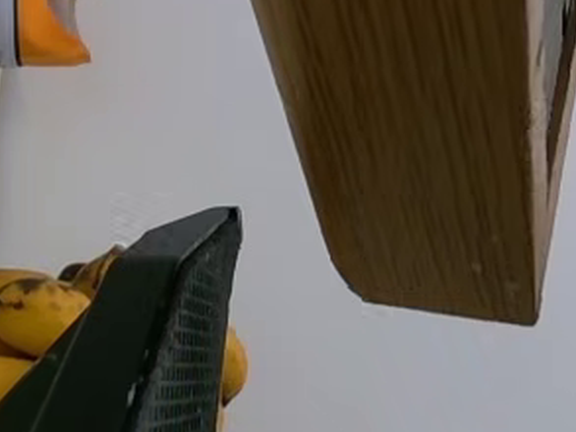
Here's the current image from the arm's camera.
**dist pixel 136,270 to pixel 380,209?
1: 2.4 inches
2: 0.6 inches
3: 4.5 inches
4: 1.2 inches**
4

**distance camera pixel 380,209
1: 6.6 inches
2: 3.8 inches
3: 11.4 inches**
2

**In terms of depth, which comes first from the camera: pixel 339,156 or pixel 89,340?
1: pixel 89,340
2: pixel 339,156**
1

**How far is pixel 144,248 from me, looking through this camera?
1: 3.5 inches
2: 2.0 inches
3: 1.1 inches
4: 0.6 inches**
1

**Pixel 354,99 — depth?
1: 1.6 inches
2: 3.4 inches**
2

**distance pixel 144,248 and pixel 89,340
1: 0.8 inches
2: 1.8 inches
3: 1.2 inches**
1

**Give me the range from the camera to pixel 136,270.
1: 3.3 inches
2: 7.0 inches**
1

